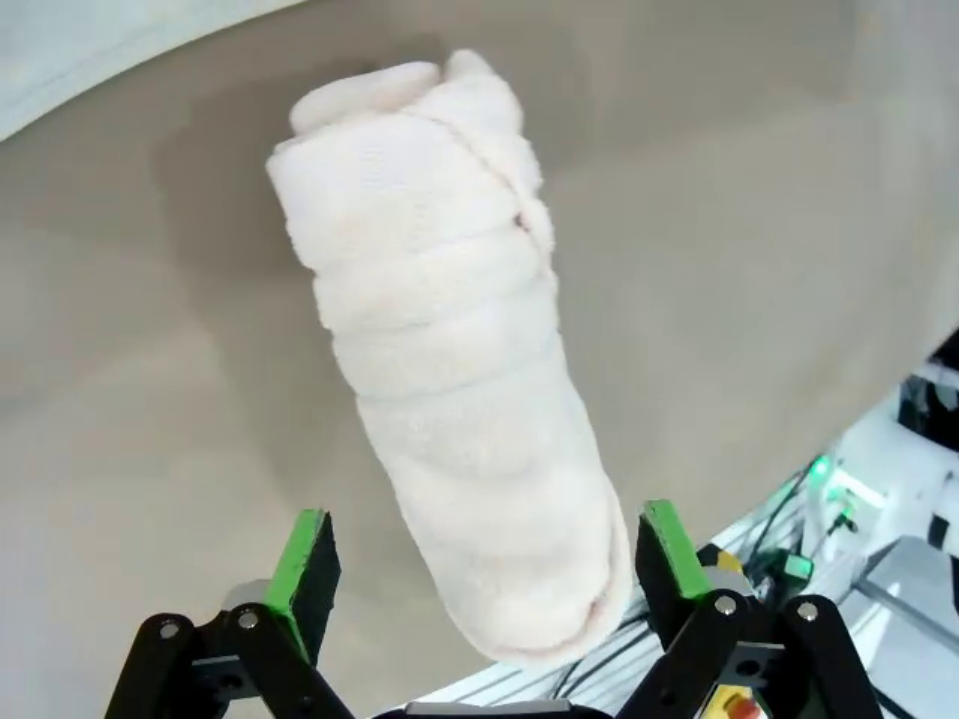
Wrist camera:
Test: the cream-peach towel near [451, 361] width greater than 3.8 cm?
Answer:
Yes
